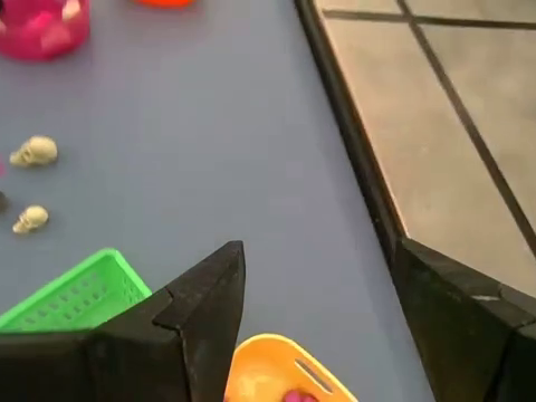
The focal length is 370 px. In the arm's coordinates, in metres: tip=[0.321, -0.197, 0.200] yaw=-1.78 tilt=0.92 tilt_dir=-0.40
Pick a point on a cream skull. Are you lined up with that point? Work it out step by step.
Cream skull: at (36, 154)
Spot straight below the gripper: (231, 354)
Gap right in the image ≈ -0.171 m
Gap up in the image ≈ 0.138 m
Image right, in the arm's axes = (cos(yaw), sin(yaw)) = (cos(-1.78), sin(-1.78)) = (-0.208, -0.978)
Image up, in the arm's axes = (-sin(yaw), cos(yaw)) = (0.978, -0.208)
Move = gap right · image right + gap up · image up = -0.171 · (-0.208, -0.978) + 0.138 · (0.978, -0.208) = (0.171, 0.139) m
Target = tip + move = (0.321, -0.197) + (0.171, 0.139) = (0.492, -0.058) m
Length of the move = √(0.171² + 0.139²) = 0.220 m
Lined up (within 0.02 m)? 0.220 ≥ 0.02, so no
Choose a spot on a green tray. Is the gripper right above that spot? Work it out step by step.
Green tray: at (101, 288)
Spot straight below the gripper: (231, 354)
Gap right in the image ≈ -0.096 m
Gap up in the image ≈ 0.035 m
Image right, in the arm's axes = (cos(yaw), sin(yaw)) = (cos(-1.78), sin(-1.78)) = (-0.208, -0.978)
Image up, in the arm's axes = (-sin(yaw), cos(yaw)) = (0.978, -0.208)
Move = gap right · image right + gap up · image up = -0.096 · (-0.208, -0.978) + 0.035 · (0.978, -0.208) = (0.054, 0.087) m
Target = tip + move = (0.321, -0.197) + (0.054, 0.087) = (0.375, -0.110) m
Length of the move = √(0.054² + 0.087²) = 0.102 m
Lined up (within 0.02 m)? 0.102 ≥ 0.02, so no
